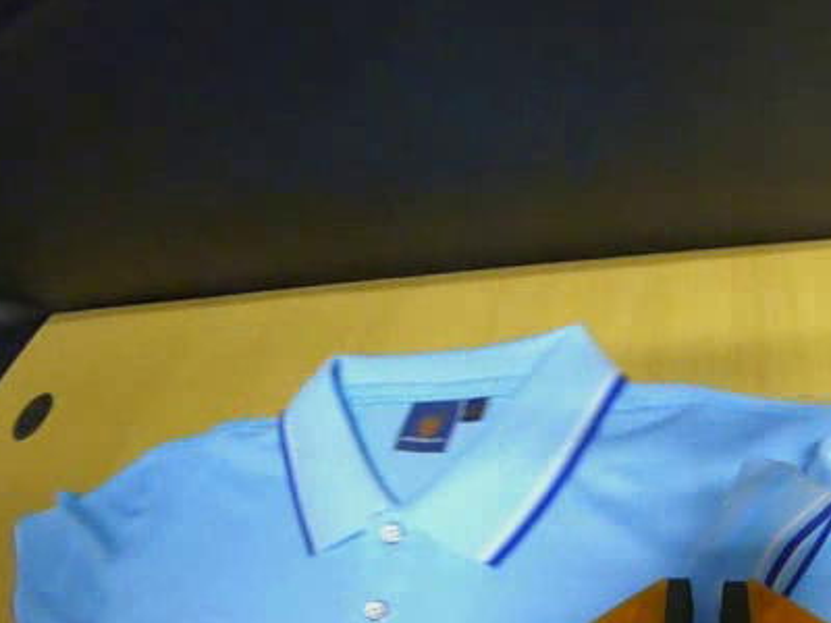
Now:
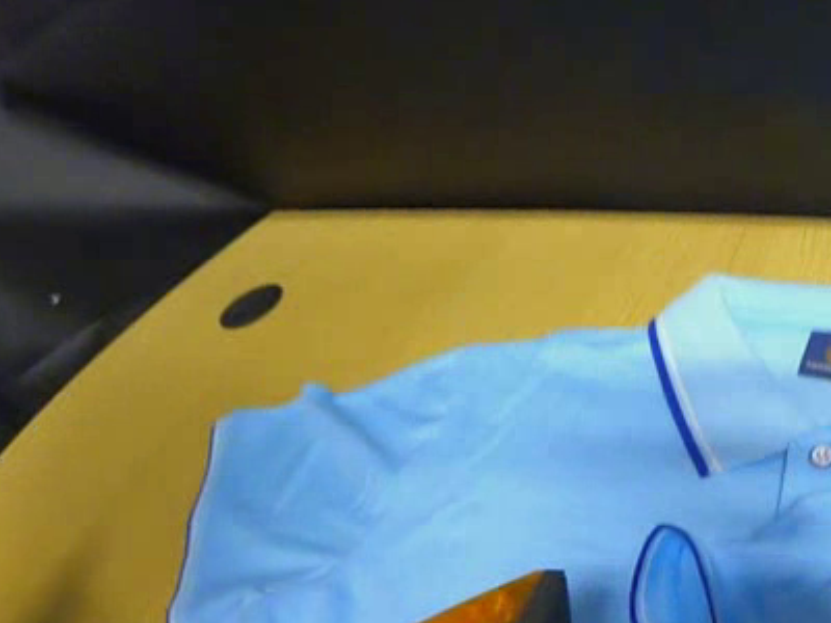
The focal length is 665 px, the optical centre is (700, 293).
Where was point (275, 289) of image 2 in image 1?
[48, 398]
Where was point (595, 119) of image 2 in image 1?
[227, 218]
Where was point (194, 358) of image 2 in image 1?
[4, 468]
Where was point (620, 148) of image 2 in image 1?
[258, 238]
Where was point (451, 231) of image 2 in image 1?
[166, 325]
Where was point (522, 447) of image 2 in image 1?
[192, 533]
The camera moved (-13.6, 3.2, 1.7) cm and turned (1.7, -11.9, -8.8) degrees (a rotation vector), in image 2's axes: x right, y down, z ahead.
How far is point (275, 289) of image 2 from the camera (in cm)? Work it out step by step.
Match in image 1: (48, 398)
Lens distortion: too large to triangulate
Estimated depth ≈ 39.1 cm
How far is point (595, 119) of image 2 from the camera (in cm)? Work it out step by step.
Match in image 1: (227, 218)
Lens distortion: too large to triangulate
Estimated depth ≈ 34.9 cm
